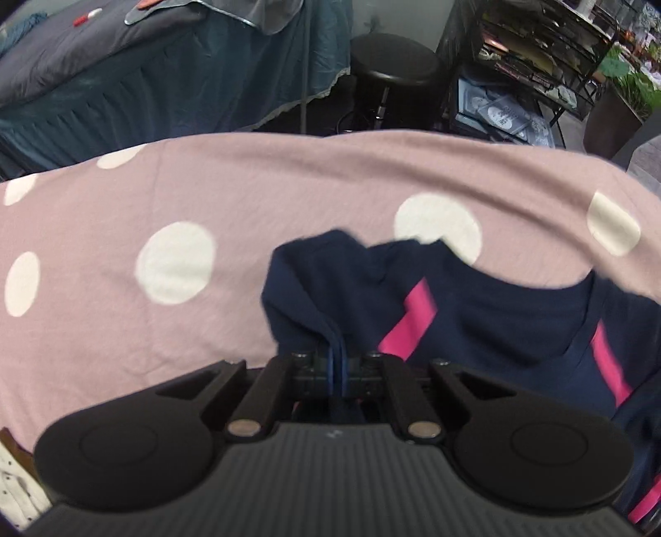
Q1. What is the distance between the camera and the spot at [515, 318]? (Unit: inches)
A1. Approximately 7.0 in.

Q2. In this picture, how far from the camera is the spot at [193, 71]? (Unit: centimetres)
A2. Looks like 47.3 cm.

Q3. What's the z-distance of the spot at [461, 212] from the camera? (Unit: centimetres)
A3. Somewhere near 21.6 cm.

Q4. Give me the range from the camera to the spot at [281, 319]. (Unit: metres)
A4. It's 0.171 m away.

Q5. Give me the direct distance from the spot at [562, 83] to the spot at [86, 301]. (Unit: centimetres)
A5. About 93.1 cm apart.

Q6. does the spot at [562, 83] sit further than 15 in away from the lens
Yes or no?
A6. Yes.

